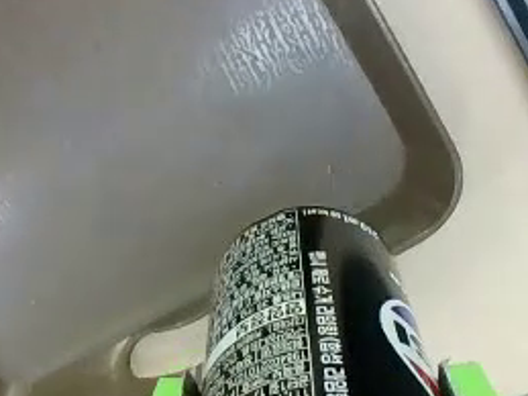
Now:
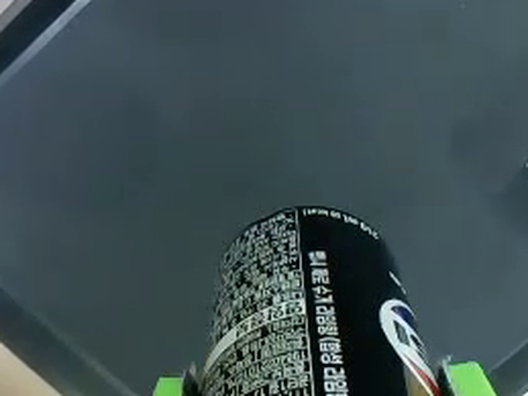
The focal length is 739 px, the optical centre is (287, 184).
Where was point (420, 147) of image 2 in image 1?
out of view
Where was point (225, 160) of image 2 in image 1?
out of view
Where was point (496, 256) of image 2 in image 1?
out of view
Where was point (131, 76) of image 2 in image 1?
out of view
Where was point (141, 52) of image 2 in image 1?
out of view
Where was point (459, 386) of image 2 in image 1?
on the gripper
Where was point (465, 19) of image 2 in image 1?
out of view
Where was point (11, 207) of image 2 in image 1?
out of view
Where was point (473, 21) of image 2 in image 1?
out of view
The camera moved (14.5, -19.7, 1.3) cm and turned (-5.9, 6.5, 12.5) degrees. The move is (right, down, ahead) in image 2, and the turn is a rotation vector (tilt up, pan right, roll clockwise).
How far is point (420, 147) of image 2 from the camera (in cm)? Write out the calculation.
Same point in image 1: out of view, so can't triangulate
Estimated depth ≈ 28.9 cm
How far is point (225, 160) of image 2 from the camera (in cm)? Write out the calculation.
Same point in image 1: out of view, so can't triangulate
Estimated depth ≈ 28.2 cm
